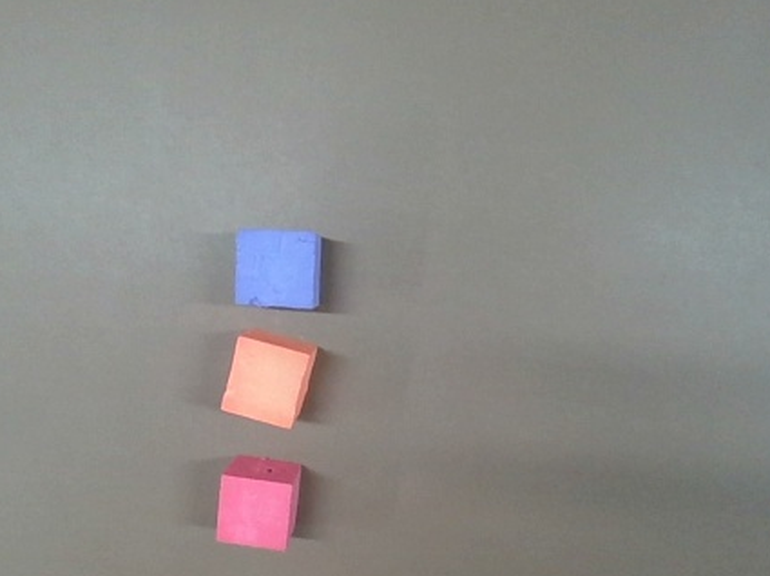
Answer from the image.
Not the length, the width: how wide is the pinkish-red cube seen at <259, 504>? About 6.8 centimeters
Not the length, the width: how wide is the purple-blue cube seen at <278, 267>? About 6.8 centimeters
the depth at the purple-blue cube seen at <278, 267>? About 54.6 centimeters
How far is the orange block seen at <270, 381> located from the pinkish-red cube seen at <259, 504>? About 10.3 centimeters
